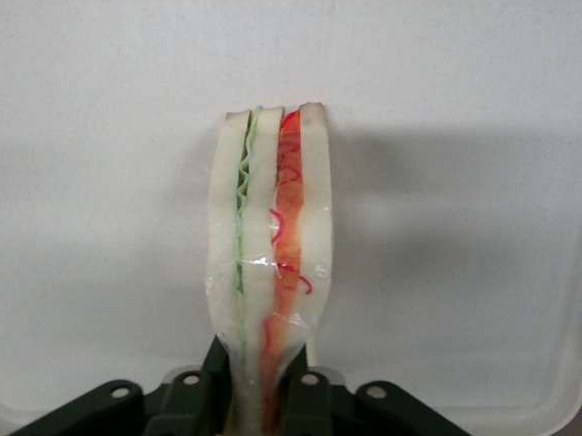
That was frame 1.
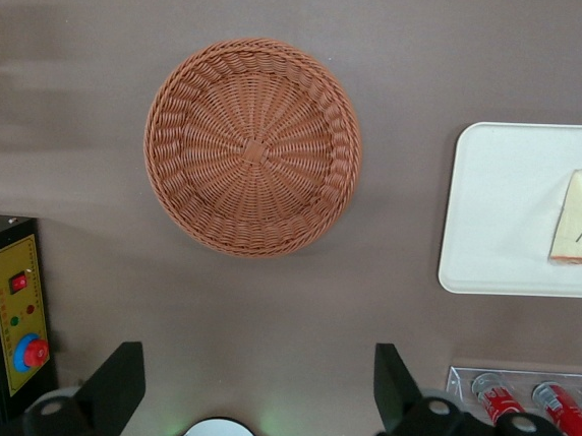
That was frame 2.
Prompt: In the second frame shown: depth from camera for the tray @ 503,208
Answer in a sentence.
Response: I'd estimate 59.5 cm.

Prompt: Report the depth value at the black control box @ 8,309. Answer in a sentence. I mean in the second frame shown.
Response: The camera is 56.7 cm from the black control box @ 8,309.

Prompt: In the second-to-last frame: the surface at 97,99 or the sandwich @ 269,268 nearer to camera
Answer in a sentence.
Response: The nearer one is the sandwich @ 269,268.

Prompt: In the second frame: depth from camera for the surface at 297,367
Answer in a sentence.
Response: That's 68.4 cm.

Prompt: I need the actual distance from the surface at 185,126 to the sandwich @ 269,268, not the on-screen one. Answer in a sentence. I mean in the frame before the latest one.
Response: The distance is about 9.6 cm.

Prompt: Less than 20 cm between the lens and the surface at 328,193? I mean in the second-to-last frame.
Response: yes

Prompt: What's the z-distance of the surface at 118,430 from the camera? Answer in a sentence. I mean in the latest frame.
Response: It's roughly 12.7 cm from the lens.

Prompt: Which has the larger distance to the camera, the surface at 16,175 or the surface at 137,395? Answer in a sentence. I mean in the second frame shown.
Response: The surface at 16,175 is deeper.

